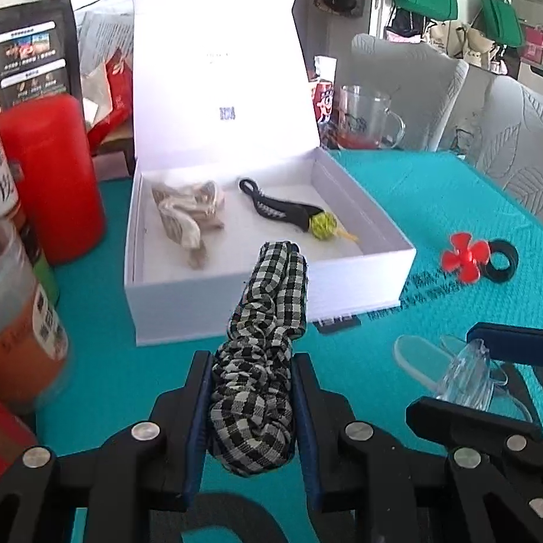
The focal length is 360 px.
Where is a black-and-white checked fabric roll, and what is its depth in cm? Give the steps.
Position in the image: (265, 341)
Edge pixels: (214, 354), (291, 361)
Apparent span = √((291 − 214)² + (361 − 354)²) = 77 px
Physical span ≈ 2.5 cm
Depth = focal length × physical span / apparent span = 360 × 2.5 / 77 = 11.7 cm
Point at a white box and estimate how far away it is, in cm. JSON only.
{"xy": [190, 299], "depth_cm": 24.3}
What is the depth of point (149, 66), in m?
0.389
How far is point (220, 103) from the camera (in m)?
0.402
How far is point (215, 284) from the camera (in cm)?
24.0
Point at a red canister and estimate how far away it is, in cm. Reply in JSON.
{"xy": [52, 175], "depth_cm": 27.4}
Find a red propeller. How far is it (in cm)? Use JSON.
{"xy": [463, 255], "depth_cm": 32.1}
